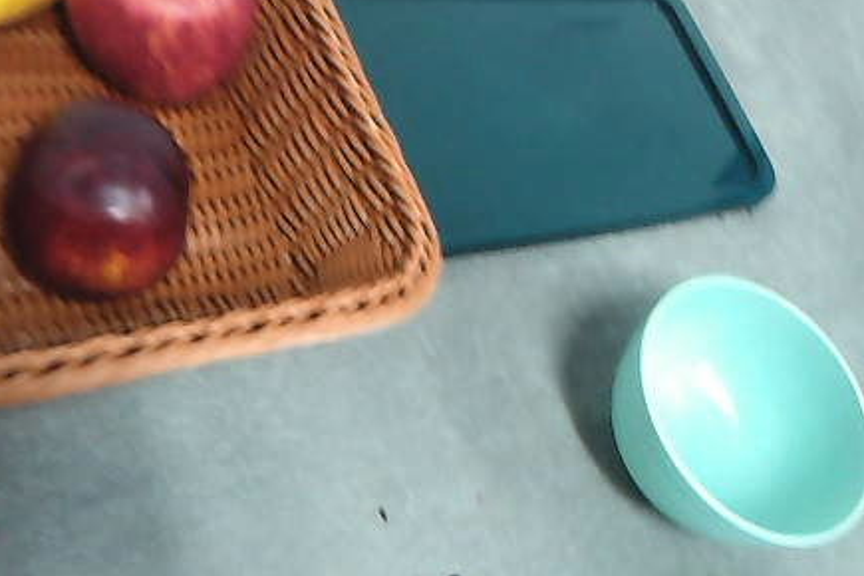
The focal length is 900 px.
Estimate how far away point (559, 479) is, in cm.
38.9
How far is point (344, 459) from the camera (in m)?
0.351
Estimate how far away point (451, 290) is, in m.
0.406
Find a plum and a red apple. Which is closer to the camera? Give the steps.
Plum: pixel (96, 199), depth ≈ 28.1 cm
Red apple: pixel (159, 0), depth ≈ 31.5 cm
Comparison: 28.1 < 31.5
Closer: plum
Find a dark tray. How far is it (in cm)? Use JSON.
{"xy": [551, 100], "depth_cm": 48.2}
